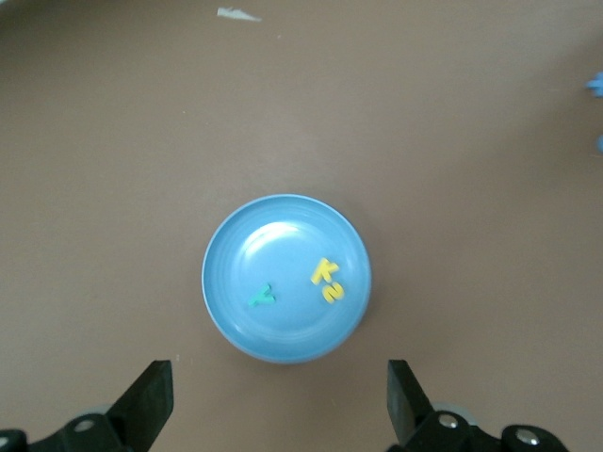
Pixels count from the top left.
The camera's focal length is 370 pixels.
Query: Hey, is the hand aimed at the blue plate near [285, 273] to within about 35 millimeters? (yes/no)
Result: yes
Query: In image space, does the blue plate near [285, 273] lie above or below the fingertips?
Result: above
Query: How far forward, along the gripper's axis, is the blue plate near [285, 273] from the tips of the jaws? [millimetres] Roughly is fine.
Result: 283 millimeters
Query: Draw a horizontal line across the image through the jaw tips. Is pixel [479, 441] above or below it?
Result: below
